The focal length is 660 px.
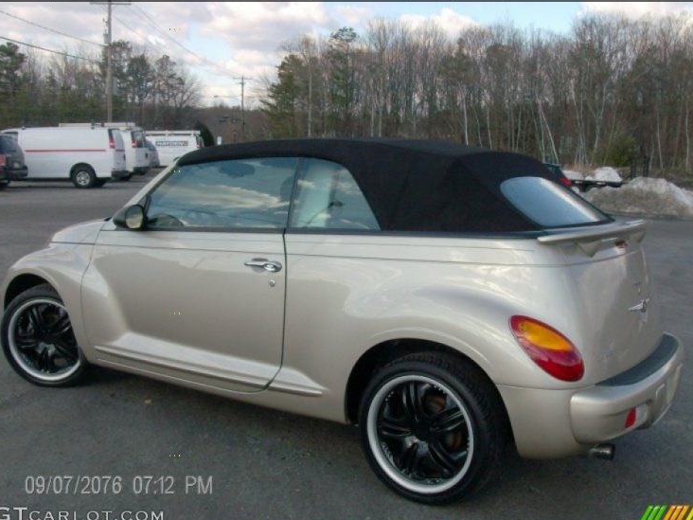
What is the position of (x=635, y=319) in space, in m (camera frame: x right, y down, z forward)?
(1.40, 0.29, 3.16)

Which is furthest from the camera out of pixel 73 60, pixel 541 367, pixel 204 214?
pixel 73 60

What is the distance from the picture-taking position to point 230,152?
13.0 ft

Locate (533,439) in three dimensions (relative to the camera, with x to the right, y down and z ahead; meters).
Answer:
(0.81, 0.78, 2.83)

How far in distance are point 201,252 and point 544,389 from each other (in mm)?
2029

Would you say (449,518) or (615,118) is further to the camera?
(615,118)

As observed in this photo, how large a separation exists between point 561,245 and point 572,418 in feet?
2.43

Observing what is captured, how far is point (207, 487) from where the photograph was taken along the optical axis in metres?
3.25

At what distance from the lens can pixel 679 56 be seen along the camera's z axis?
3876cm

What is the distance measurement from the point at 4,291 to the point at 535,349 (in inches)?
150

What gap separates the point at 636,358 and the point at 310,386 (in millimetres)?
1614

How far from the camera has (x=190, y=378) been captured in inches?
149

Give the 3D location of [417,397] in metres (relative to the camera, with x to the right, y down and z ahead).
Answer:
(0.34, 0.65, 3.11)

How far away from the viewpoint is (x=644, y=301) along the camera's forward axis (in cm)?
329

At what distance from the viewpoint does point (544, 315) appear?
110 inches

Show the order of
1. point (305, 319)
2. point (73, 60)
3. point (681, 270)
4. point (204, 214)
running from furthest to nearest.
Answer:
point (73, 60) → point (681, 270) → point (204, 214) → point (305, 319)

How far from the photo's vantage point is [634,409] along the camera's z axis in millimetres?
2887

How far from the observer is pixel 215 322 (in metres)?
3.67

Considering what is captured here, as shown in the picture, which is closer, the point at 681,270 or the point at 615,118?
the point at 681,270

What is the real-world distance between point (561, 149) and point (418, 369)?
44.6 m

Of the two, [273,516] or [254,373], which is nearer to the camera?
[273,516]

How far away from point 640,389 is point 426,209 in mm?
1280

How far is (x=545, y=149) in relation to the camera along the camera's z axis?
152ft
